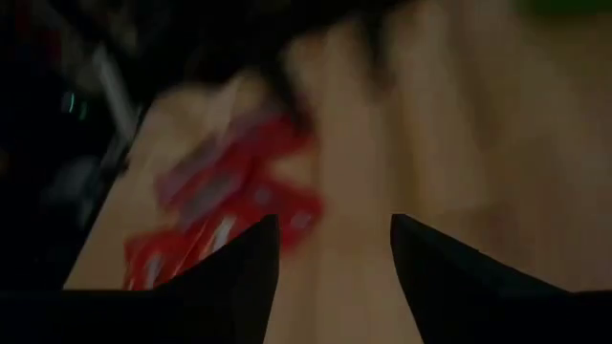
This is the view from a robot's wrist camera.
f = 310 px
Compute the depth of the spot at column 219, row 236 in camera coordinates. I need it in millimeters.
roughly 310 millimeters
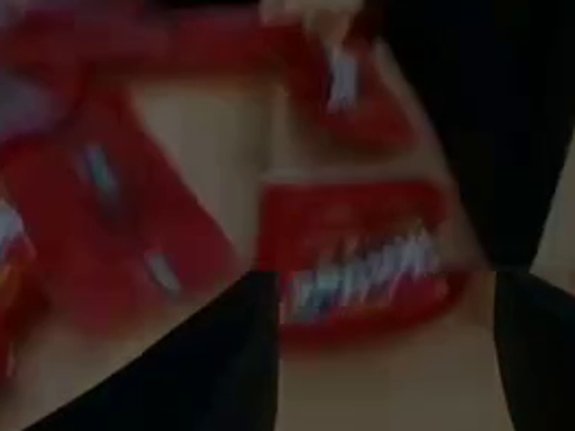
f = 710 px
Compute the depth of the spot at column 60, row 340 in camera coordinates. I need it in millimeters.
roughly 242 millimeters
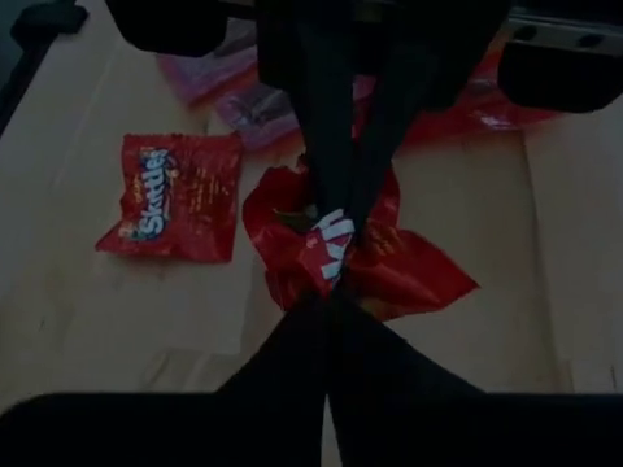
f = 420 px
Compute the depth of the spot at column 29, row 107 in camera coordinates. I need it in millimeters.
roughly 285 millimeters
